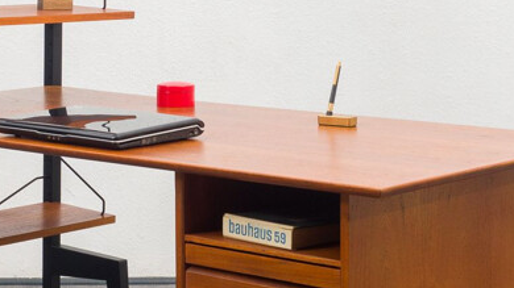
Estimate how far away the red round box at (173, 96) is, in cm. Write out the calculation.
Endpoints: (156, 96), (194, 96)
Real size ≈ 9.7 cm
Size in the image = 194 - 156 = 38 px
Focal length ≈ 1390 px
Distance = focal length × real size / size in the image = 1390 × 9.7 / 38 = 354.8 cm
